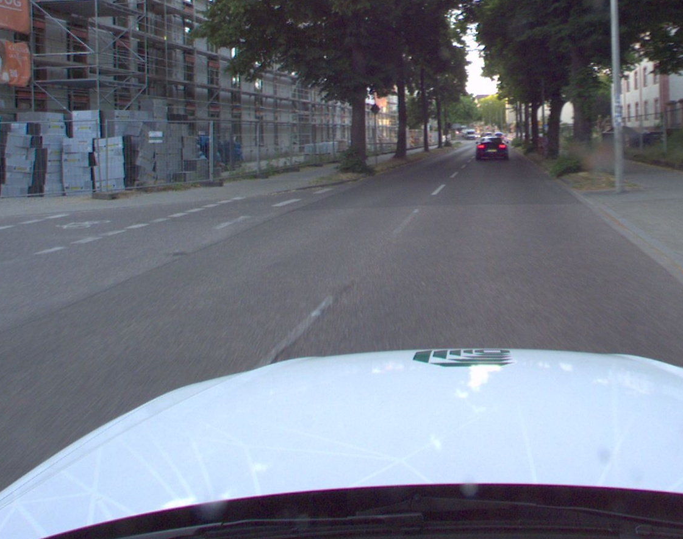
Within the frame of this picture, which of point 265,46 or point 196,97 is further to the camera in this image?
point 196,97

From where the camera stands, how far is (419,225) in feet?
31.7

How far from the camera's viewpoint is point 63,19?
2561 cm

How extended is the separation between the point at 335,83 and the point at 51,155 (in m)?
9.90

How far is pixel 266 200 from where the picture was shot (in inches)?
606

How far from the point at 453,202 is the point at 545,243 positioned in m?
5.05

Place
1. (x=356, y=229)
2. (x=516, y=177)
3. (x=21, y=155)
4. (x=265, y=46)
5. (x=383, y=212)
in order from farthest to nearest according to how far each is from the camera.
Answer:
(x=265, y=46)
(x=21, y=155)
(x=516, y=177)
(x=383, y=212)
(x=356, y=229)

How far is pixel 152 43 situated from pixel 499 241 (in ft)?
96.3

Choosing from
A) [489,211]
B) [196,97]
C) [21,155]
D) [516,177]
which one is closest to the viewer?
[489,211]

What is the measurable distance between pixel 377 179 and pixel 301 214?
940 centimetres

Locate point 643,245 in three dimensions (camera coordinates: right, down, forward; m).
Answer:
(3.76, -0.21, 6.95)

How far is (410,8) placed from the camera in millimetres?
30170

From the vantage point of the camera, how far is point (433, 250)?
7564 millimetres

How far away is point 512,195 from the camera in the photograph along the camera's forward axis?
44.2 ft

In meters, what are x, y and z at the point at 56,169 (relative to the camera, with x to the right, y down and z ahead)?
(-9.44, -3.53, 22.09)

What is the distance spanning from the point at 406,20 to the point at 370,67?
1083 centimetres

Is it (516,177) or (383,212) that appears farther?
(516,177)

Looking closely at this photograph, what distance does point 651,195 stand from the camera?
11531mm

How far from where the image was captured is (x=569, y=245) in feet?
23.8

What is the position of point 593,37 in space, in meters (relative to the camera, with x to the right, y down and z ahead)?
(7.34, -6.52, 15.46)

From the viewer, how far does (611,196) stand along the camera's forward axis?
12.1 m

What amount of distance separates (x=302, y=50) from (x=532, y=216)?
1576 centimetres

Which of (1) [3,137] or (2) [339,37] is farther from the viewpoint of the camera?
(2) [339,37]
